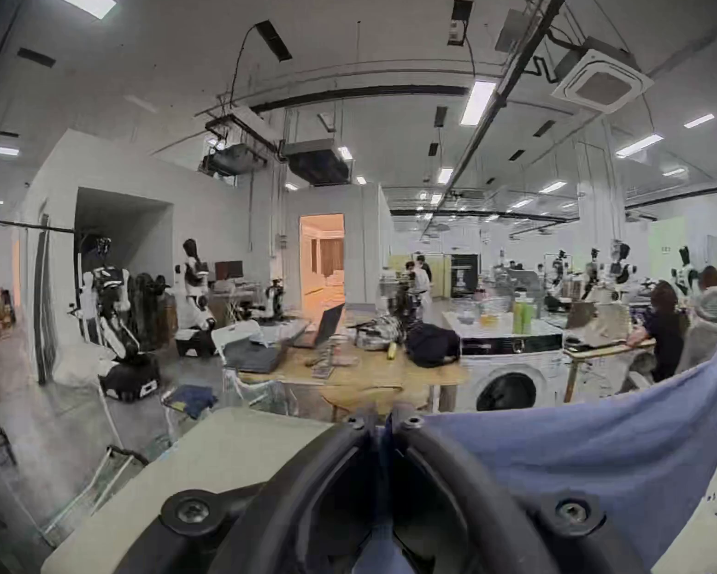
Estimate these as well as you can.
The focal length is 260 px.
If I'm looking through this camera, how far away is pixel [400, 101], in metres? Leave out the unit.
5.26
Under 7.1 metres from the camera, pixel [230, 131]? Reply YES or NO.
YES
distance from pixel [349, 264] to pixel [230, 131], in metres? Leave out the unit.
3.98
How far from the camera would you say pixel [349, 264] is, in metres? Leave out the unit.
6.15
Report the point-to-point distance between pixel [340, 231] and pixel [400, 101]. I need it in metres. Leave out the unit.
3.61
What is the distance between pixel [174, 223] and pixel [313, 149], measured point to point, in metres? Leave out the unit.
2.86
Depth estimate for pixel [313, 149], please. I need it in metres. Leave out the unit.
4.51
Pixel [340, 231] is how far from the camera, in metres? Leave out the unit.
6.43
